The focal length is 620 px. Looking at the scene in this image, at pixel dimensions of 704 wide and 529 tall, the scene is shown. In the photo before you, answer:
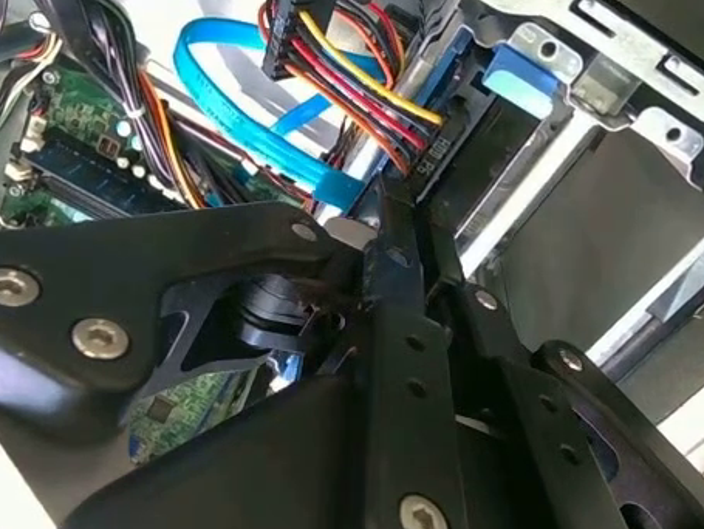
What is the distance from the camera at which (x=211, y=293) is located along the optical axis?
98 mm

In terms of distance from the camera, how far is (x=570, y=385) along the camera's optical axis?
11.4 centimetres

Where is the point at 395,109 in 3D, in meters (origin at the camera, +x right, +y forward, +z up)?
(0.011, 0.149, 0.038)

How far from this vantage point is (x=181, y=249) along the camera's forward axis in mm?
96

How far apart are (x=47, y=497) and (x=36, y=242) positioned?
34 millimetres

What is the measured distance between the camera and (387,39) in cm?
19.8

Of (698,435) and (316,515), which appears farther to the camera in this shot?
(698,435)

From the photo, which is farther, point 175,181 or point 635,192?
point 175,181

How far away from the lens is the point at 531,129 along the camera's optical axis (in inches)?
5.86

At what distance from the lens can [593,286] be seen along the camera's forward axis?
21.8 centimetres

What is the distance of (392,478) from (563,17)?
0.099 m

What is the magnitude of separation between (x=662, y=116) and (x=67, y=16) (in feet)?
0.579

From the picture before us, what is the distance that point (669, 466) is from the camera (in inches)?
4.01

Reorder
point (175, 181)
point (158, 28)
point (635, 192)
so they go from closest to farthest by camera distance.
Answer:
1. point (635, 192)
2. point (175, 181)
3. point (158, 28)

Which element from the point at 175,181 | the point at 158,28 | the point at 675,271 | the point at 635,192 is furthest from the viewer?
the point at 158,28

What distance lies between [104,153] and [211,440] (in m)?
0.276

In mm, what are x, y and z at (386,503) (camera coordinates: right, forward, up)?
(4, 65, -25)

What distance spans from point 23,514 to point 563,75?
12.9 centimetres

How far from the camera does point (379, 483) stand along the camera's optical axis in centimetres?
6.7

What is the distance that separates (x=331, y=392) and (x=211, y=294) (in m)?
0.026

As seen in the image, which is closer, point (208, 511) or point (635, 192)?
point (208, 511)

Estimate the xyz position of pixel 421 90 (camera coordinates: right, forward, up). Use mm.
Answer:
(18, 155, 44)

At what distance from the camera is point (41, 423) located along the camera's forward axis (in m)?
0.071
